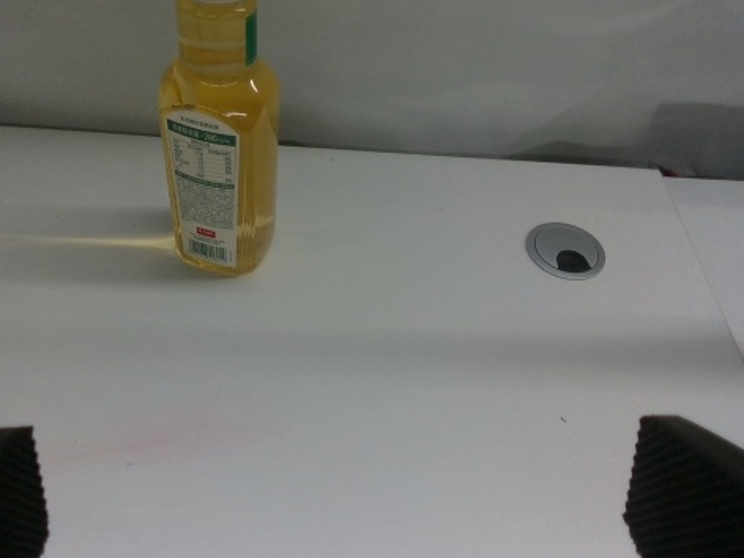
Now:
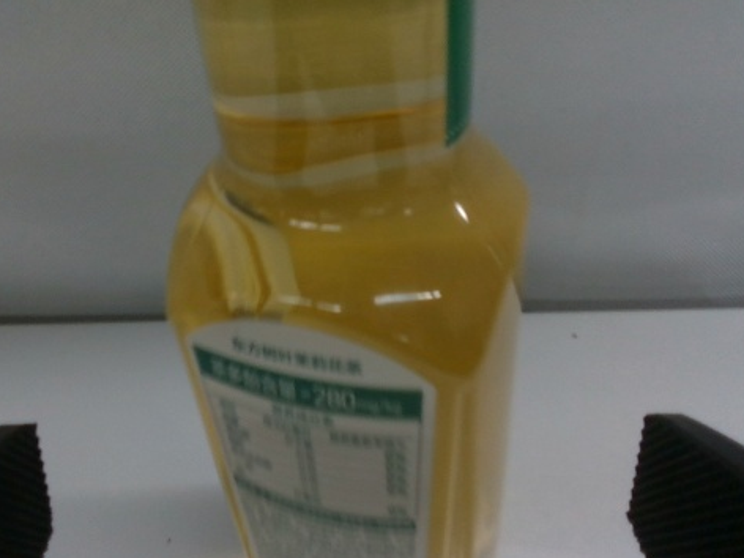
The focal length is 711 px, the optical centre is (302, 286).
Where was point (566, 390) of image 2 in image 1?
[321, 181]
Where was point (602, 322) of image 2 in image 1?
[347, 154]
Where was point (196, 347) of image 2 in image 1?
[167, 119]
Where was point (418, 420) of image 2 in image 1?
[234, 145]
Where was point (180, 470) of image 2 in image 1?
[136, 200]
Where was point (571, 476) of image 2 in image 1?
[313, 213]
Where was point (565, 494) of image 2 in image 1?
[309, 219]
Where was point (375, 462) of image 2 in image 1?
[222, 161]
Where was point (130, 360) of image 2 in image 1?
[106, 151]
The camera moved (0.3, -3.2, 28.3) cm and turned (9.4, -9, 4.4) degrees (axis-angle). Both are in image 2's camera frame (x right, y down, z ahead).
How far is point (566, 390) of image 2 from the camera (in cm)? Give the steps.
In image 1: (321, 181)
Lens distortion: small
Corrected for the turn = (321, 181) rotated by (-9.4, 9, -4.4) degrees = (430, 292)
Parallax in x = 430 − 566 = -136 px
Pixels from centre = 430 − 302 = 128 px
Depth = (focal length × move right − pixels from centre × move ahead) / parallax = (711 × 0.3 − 128 × 28.3) / (-136) = (213.3 − 3622.4) / (-136) = -3409.1 / (-136) = 25.1 cm
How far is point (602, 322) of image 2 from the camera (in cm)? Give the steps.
In image 1: (347, 154)
Lens distortion: small
Corrected for the turn = (347, 154) rotated by (-9.4, 9, -4.4) degrees = (454, 263)
Parallax in x = 454 − 602 = -148 px
Pixels from centre = 454 − 302 = 152 px
Depth = (focal length × move right − pixels from centre × move ahead) / parallax = (711 × 0.3 − 152 × 28.3) / (-148) = (213.3 − 4301.6) / (-148) = -4088.3 / (-148) = 27.6 cm
